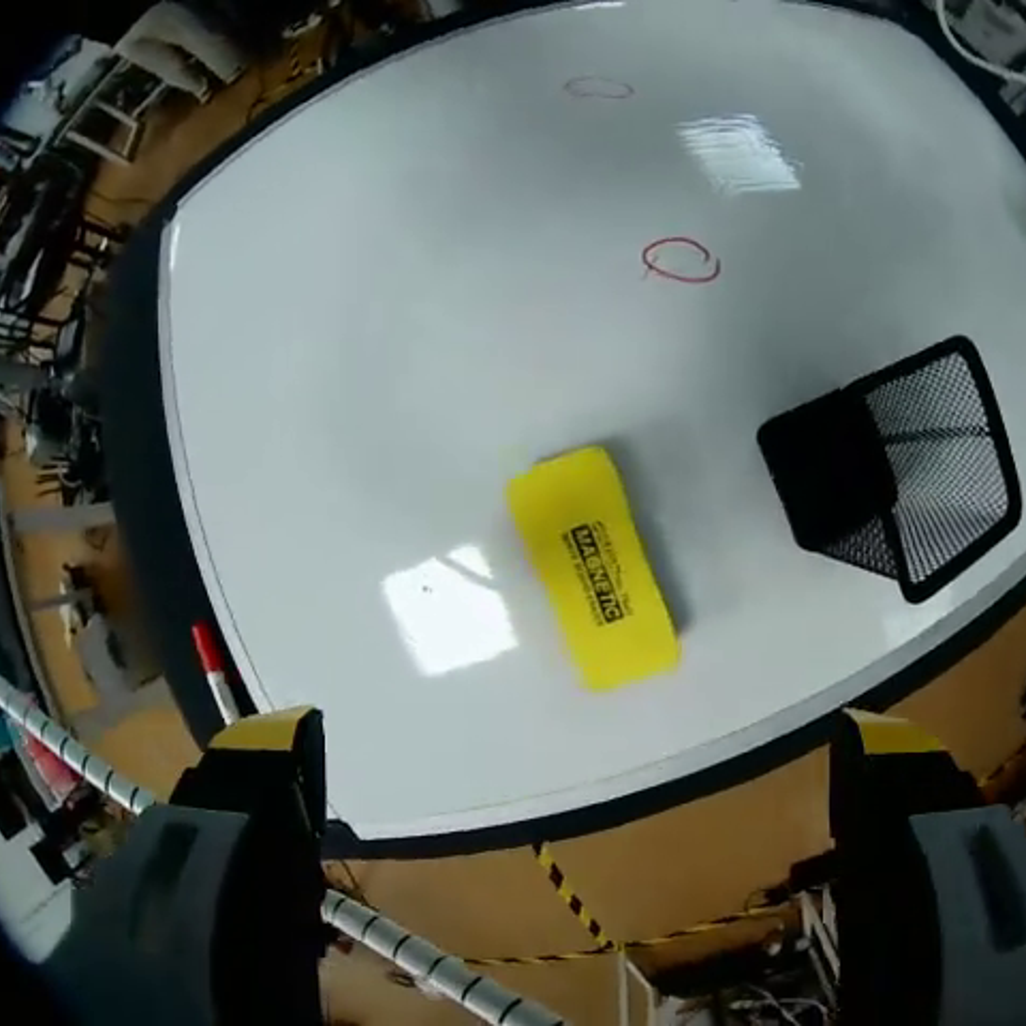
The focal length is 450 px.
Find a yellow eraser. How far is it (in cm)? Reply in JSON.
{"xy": [569, 507], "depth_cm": 19.7}
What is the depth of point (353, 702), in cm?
23.7
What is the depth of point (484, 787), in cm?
23.9
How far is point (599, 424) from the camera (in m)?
0.219
